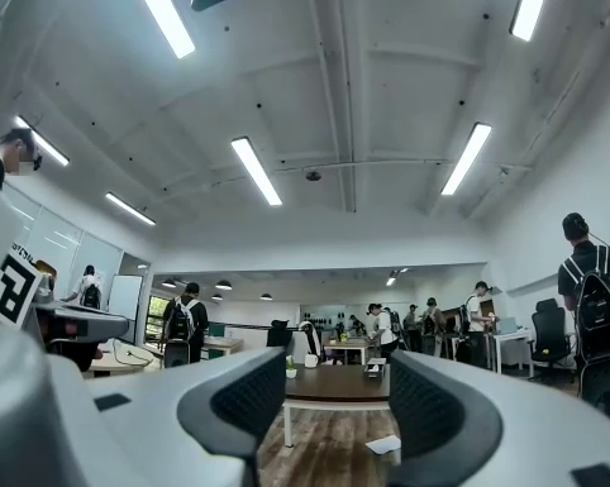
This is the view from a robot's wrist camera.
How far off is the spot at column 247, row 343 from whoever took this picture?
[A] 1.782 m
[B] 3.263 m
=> B
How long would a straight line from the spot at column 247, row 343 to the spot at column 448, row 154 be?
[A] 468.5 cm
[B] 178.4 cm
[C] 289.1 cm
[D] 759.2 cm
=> A
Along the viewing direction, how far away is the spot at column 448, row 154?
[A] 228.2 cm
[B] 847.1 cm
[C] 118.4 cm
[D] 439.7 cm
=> A
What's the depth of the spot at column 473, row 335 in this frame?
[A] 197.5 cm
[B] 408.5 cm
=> A
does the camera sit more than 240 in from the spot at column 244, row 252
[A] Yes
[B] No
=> B
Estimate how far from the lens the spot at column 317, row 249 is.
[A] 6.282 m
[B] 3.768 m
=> B
